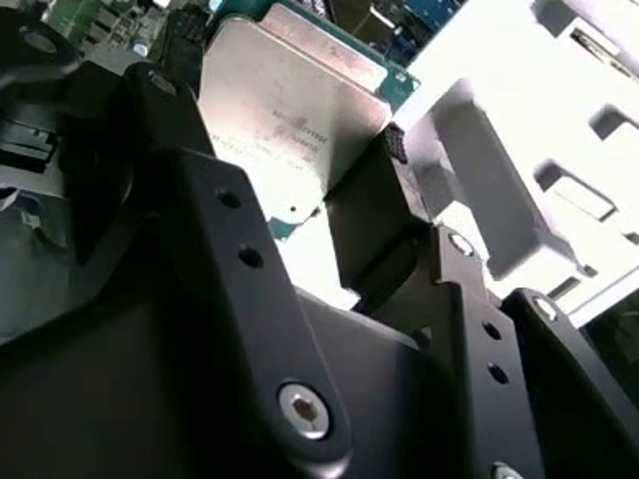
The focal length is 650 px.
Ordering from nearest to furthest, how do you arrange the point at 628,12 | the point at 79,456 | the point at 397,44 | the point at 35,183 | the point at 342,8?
the point at 79,456, the point at 35,183, the point at 397,44, the point at 342,8, the point at 628,12

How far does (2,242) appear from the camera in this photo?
1.134ft

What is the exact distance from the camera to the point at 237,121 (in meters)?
0.14

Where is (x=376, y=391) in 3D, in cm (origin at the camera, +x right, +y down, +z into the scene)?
(0.7, 2.0, 8.9)

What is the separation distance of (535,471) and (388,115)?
8.7 cm

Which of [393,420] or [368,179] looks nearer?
[393,420]

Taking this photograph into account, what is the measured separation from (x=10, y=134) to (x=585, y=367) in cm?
10.7

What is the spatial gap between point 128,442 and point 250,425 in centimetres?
1.3

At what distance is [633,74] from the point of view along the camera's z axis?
0.41 metres

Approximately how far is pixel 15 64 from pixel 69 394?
2.16 inches

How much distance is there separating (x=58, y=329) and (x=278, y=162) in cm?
9.0

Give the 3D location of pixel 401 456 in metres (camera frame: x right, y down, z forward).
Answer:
(0.010, 0.027, 0.083)

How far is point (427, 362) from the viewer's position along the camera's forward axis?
0.10 m

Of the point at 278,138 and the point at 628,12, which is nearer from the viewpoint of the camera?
the point at 278,138

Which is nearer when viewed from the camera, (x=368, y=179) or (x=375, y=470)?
(x=375, y=470)

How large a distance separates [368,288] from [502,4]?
0.11 m

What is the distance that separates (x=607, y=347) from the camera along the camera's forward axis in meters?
1.71

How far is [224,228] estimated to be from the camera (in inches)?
3.33

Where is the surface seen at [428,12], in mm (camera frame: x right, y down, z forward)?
(38, -79, 231)

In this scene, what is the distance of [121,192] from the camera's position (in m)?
0.11

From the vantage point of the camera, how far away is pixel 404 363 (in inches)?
3.85

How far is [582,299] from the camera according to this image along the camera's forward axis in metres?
0.54

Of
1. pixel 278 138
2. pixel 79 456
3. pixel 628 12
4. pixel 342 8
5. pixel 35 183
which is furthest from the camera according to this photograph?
pixel 628 12
